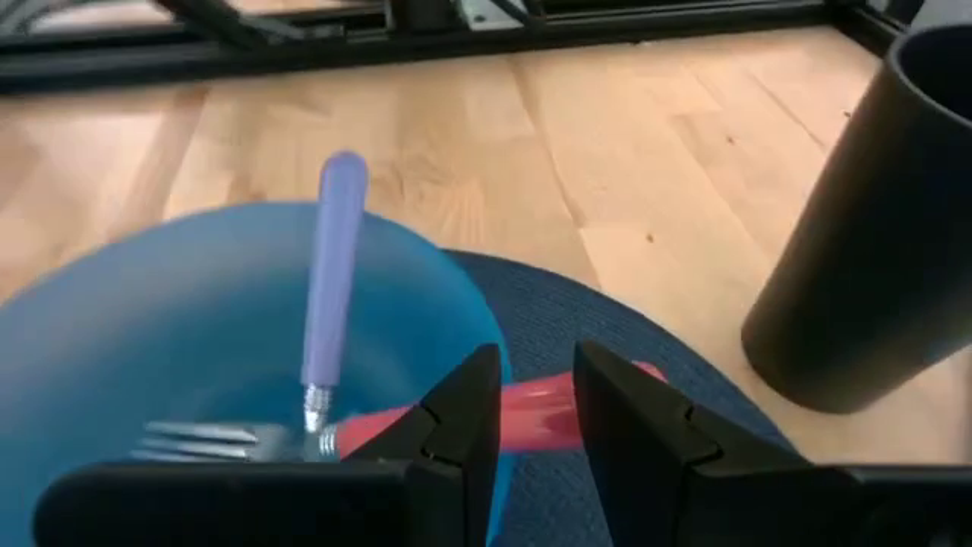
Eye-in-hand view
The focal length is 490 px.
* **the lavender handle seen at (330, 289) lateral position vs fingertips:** left: 65 mm
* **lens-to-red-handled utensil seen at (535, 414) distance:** 113 mm
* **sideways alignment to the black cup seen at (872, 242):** right: 104 mm
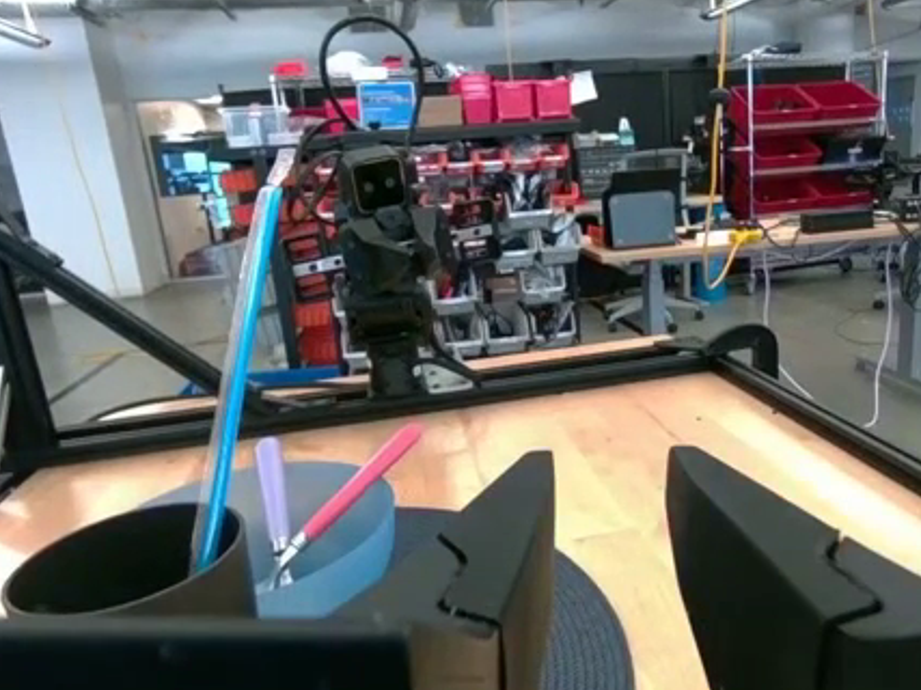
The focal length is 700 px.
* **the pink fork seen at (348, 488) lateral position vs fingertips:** left: 130 mm
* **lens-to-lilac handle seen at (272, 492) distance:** 449 mm
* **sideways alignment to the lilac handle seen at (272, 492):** left: 183 mm
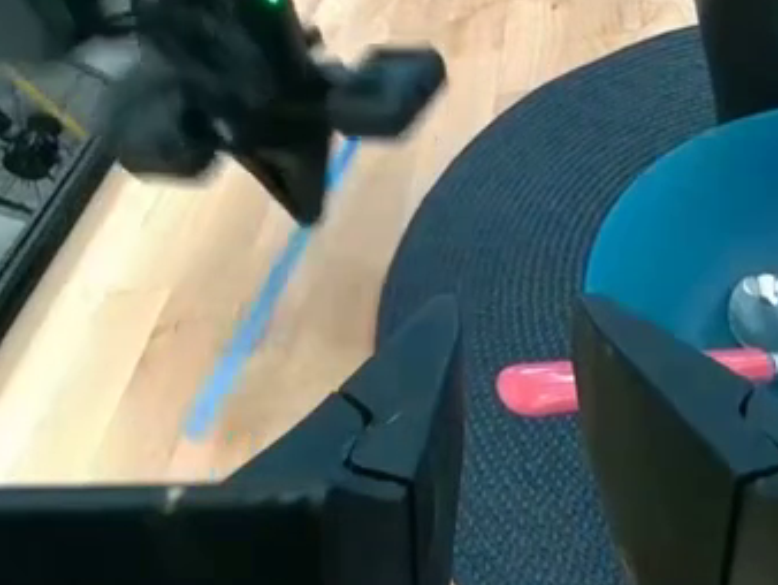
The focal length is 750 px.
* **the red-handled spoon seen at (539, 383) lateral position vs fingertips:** right: 19 mm
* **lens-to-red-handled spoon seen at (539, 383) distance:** 221 mm
